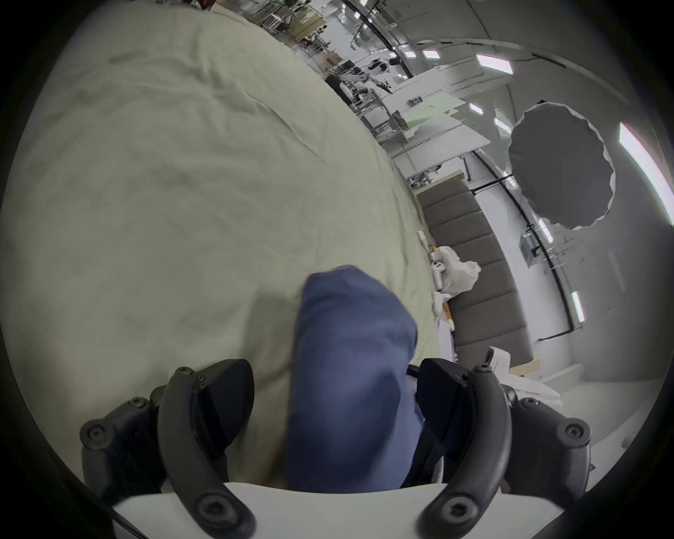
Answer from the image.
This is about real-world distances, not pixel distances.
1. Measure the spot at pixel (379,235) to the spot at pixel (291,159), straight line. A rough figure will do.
8 inches
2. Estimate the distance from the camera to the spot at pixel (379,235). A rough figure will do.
13 inches
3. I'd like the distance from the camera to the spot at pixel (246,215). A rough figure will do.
5 inches
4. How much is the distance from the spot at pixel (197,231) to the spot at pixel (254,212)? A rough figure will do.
2 inches
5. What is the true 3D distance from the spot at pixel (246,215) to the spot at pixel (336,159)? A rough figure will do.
9 inches
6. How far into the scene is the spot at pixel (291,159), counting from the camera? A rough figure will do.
7 inches
